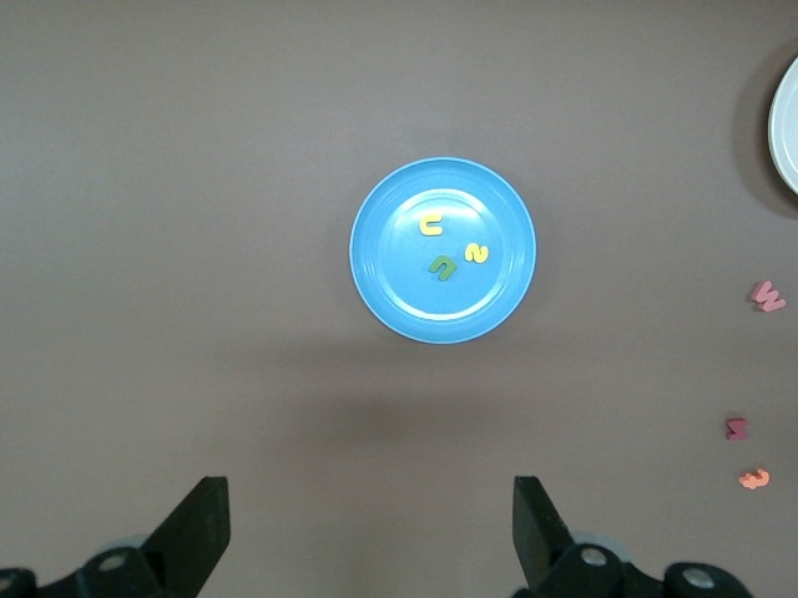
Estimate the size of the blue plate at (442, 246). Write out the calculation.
True size ≈ 19.7 cm
Opposite edges: (376, 316), (509, 184)
Apparent size = √((509 − 376)² + (316 − 184)²) = 187 px
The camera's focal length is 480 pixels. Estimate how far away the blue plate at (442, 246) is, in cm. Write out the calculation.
Depth = focal length × true size ÷ apparent size = 480 × 19.7 ÷ 187 = 50.6 cm
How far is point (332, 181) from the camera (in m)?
0.527
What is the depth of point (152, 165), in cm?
52.4
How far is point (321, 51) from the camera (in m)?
0.508
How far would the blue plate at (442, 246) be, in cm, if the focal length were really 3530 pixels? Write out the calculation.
Depth = focal length × true size ÷ apparent size = 3530 × 19.7 ÷ 187 = 371.9 cm
